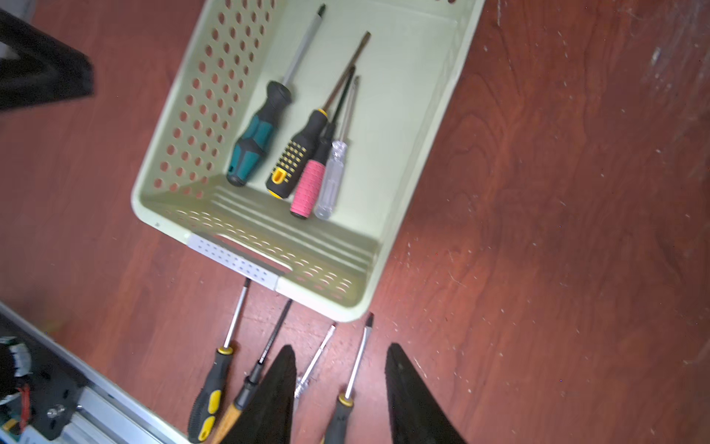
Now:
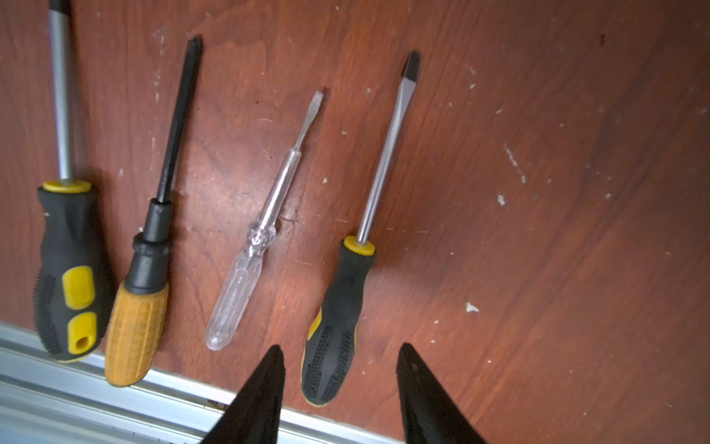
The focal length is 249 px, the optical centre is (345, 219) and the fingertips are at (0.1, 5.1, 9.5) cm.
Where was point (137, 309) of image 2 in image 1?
[236, 418]
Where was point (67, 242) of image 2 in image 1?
[218, 377]
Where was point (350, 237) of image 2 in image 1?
[342, 394]
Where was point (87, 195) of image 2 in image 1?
[231, 355]
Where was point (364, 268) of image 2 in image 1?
[348, 413]
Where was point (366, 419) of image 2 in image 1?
out of view
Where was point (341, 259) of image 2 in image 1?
[337, 407]
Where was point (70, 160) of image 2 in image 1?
[230, 338]
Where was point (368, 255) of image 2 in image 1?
[350, 406]
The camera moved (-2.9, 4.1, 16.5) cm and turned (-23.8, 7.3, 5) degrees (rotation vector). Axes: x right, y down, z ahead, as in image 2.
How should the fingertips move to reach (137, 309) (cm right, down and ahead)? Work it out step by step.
Same point in image 1: (236, 418)
Lens distortion: small
With the camera's turn undone = (236, 418) rotated by (23.8, -7.3, -5) degrees = (234, 299)
Parallax in x = 234 − 137 = 97 px
Pixels from centre = 234 − 345 = -111 px
Depth = (focal length × move right − pixels from centre × move ahead) ÷ parallax = (249 × (-2.9) − (-111) × 16.5) ÷ 97 = (-722.1 − (-1831.5)) ÷ 97 = 1109.4 ÷ 97 = 11.4 cm
Right of the camera ≈ -9.5 cm
Down from the camera ≈ 3.9 cm
Offset = (right, down, depth) − fingertips = (-9.5, 3.9, 11.4) − (0.1, 5.1, 9.5) = (-9.6, -1.2, 1.9) cm
Between the fingers? no
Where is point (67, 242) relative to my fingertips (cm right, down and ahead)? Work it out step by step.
Same point in image 1: (218, 377)
Lens distortion: small
With the camera's turn undone = (218, 377) rotated by (23.8, -7.3, -5) degrees = (209, 272)
Parallax in x = 209 − 67 = 142 px
Pixels from centre = 209 − 345 = -136 px
Depth = (focal length × move right − pixels from centre × move ahead) ÷ parallax = (249 × (-2.9) − (-136) × 16.5) ÷ 142 = (-722.1 − (-2244)) ÷ 142 = 1521.9 ÷ 142 = 10.7 cm
Right of the camera = (x − centre x) × depth ÷ focal length = (67 − 345) × 10.7 ÷ 249 = -11.9 cm
Down from the camera = (y − centre y) × depth ÷ focal length = (242 − 219) × 10.7 ÷ 249 = 1.0 cm
Offset = (right, down, depth) − fingertips = (-11.9, 1.0, 10.7) − (0.1, 5.1, 9.5) = (-12.0, -4.1, 1.2) cm
Between the fingers? no
